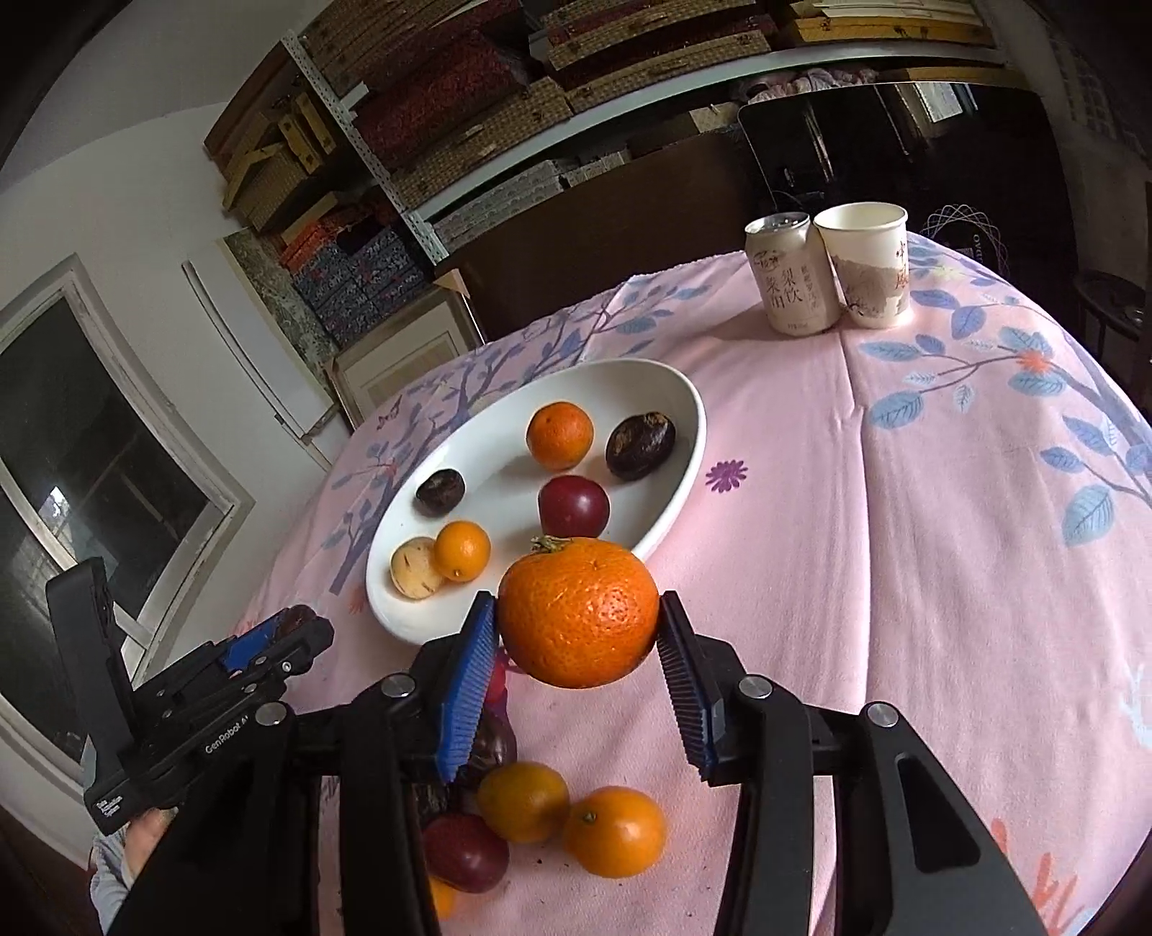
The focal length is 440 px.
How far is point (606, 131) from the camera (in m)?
0.911
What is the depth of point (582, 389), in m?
0.359
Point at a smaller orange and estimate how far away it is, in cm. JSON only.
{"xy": [461, 551], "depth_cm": 25.8}
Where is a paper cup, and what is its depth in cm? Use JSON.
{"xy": [865, 235], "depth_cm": 20.7}
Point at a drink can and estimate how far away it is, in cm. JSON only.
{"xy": [785, 251], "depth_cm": 25.7}
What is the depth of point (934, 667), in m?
0.117
